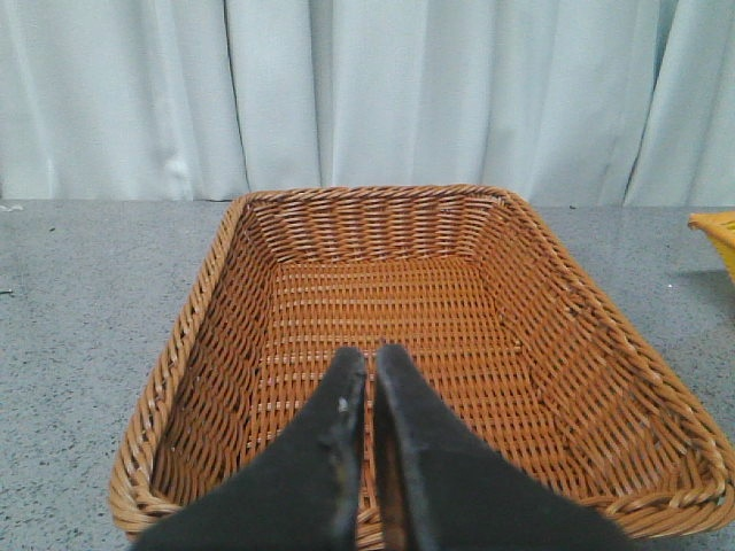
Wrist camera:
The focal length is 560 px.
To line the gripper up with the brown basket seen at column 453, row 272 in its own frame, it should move 8 centimeters to the right and 11 centimeters down.
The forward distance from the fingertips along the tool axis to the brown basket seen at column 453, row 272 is 33 centimeters.
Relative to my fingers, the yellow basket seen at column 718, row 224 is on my right.
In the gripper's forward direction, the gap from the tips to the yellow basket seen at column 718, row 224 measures 32 centimeters.
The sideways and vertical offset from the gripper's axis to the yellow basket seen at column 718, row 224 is 27 centimeters to the right and 6 centimeters down.
